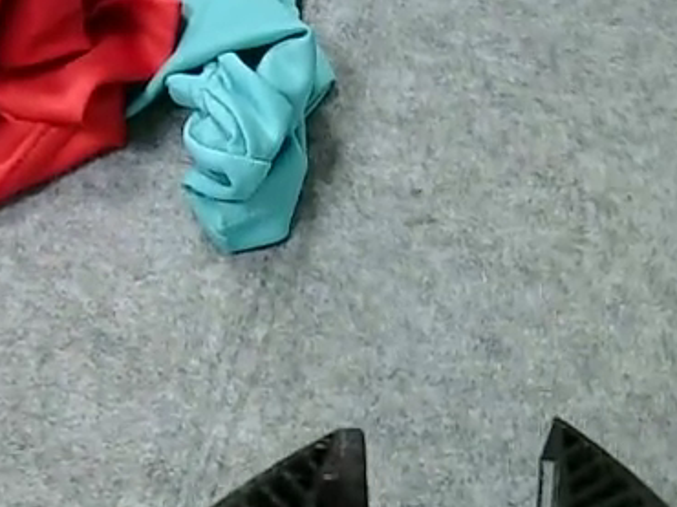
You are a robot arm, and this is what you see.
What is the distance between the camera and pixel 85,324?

31.6 cm

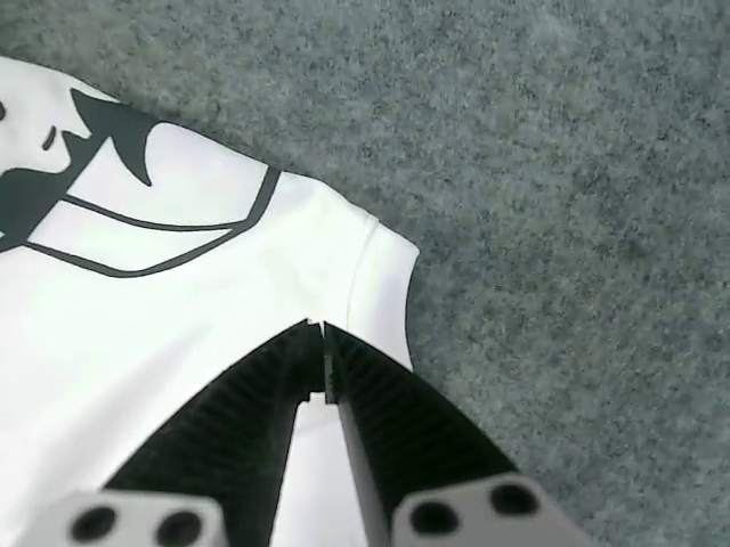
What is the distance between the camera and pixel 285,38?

17.7 cm

